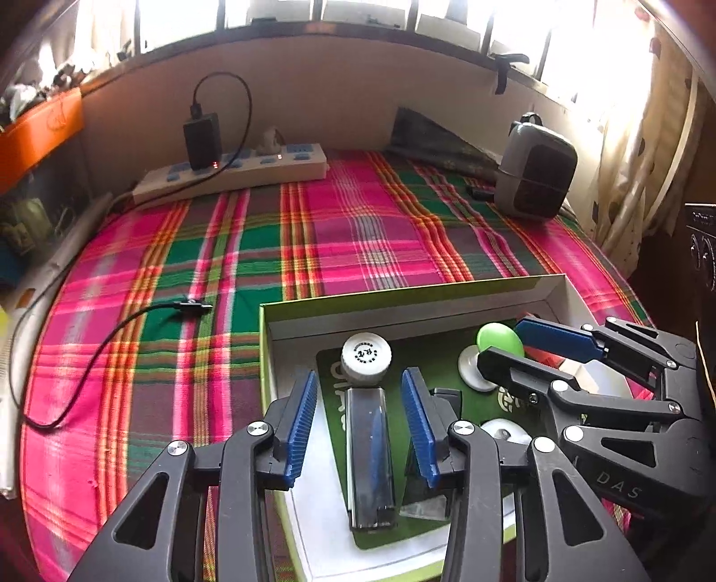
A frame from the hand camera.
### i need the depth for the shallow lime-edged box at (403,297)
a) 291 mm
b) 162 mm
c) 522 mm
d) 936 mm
b

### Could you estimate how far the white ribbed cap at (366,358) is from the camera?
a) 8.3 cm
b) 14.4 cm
b

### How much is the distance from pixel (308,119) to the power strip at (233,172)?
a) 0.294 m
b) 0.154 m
b

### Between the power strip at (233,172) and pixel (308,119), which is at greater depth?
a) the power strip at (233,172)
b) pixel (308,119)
b

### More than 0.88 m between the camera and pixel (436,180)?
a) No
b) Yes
a

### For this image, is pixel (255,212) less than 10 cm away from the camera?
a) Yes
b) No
b

